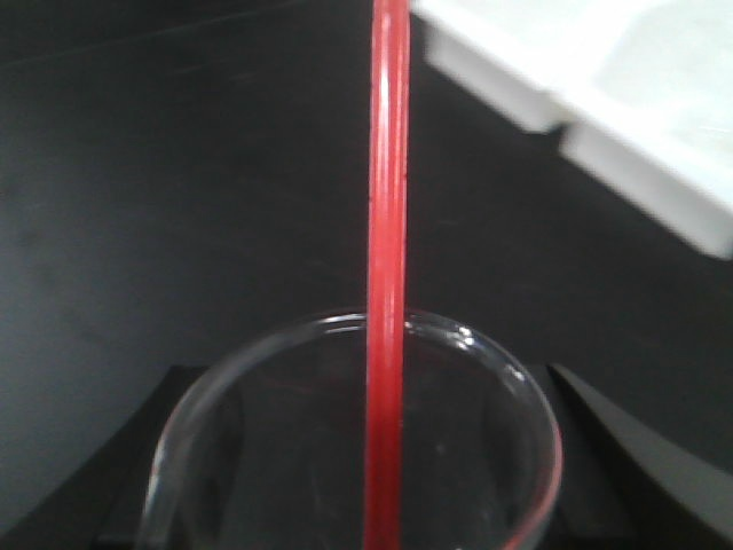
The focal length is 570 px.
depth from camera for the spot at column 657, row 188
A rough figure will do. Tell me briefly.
Its depth is about 38 cm.

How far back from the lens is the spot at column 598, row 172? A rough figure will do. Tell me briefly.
About 41 cm from the camera.

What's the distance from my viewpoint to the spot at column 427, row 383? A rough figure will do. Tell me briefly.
About 11 cm from the camera.

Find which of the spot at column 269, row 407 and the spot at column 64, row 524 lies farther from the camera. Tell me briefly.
It would be the spot at column 269, row 407.

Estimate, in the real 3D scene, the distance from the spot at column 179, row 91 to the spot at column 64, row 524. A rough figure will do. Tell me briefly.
43 cm or so.

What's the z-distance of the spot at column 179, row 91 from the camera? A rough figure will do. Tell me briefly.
Approximately 45 cm.

